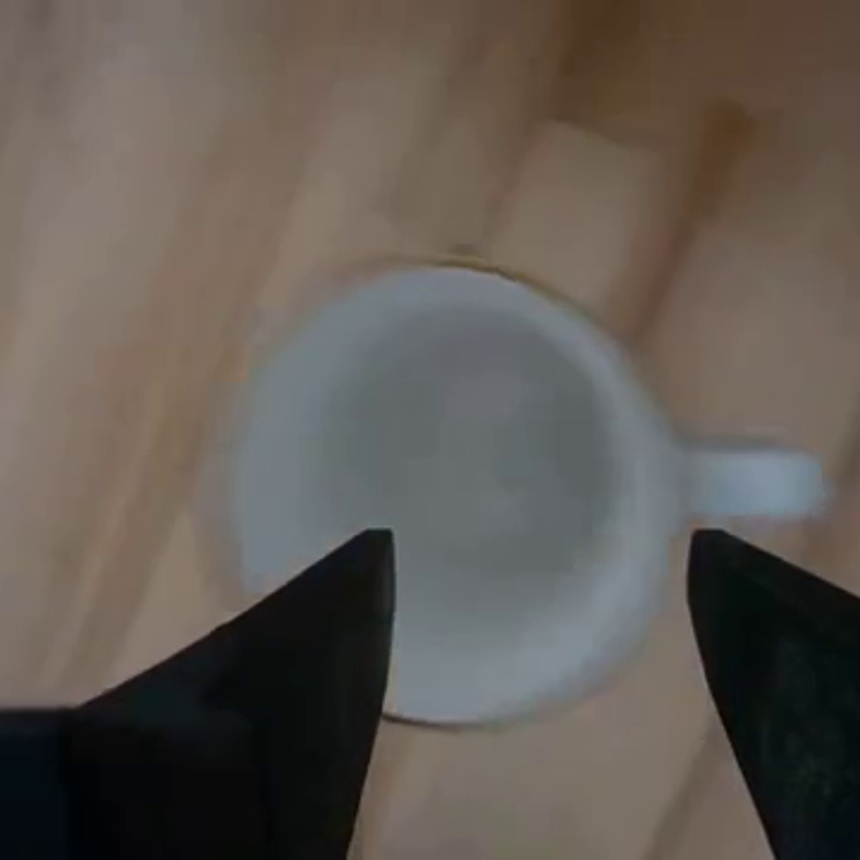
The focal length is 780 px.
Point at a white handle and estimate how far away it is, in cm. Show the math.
Location: (760, 481)
Opposite edges: (757, 445), (757, 517)
Span in pixels = 517 - 445 = 72 px
Physical span ≈ 2.4 cm
Depth = focal length * physical span / span in pixels = 780 * 2.4 / 72 = 26.0 cm
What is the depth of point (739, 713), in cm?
9.1
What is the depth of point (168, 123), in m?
0.27
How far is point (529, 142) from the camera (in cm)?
25.5
